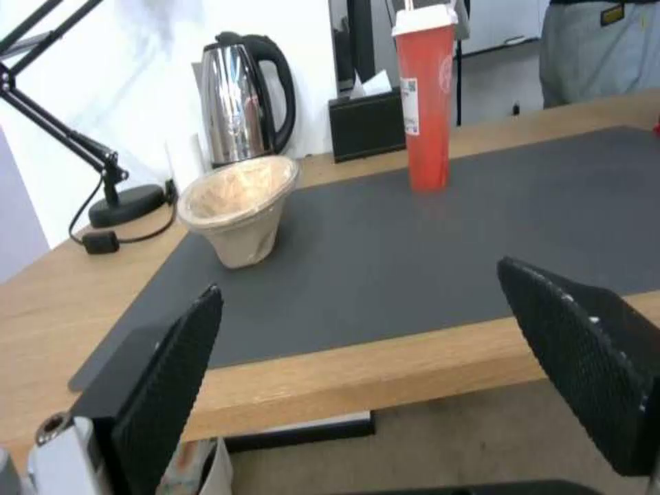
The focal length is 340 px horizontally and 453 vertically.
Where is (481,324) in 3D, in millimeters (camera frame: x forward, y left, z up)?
(260, -119, -40)

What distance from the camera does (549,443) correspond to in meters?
1.140

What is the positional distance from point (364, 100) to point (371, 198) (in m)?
0.262

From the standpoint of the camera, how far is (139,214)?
0.667 metres

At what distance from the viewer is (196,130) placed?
0.839 m

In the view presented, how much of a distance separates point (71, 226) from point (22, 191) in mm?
421

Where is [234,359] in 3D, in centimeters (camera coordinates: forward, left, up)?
(27.9, 7.5, -6.4)

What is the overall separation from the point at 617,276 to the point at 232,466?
1225mm

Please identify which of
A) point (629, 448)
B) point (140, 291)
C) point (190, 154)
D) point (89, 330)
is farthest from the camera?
point (190, 154)

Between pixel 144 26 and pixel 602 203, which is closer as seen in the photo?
pixel 602 203

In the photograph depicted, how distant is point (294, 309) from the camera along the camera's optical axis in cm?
32.0

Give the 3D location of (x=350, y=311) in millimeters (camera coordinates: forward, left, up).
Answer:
(303, -22, -38)

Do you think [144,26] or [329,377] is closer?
[329,377]

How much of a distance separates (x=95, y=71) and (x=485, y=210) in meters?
0.867

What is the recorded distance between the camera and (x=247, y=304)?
34.3 cm

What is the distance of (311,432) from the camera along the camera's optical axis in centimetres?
124.6

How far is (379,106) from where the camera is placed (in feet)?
2.358

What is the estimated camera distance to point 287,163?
495 millimetres

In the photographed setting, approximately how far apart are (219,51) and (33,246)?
0.651 m

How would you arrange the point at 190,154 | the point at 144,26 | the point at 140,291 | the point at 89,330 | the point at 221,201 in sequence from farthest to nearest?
the point at 144,26 → the point at 190,154 → the point at 221,201 → the point at 140,291 → the point at 89,330

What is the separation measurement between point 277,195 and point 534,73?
313.7cm

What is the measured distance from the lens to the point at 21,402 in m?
0.284

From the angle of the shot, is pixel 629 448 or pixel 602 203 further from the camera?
pixel 602 203
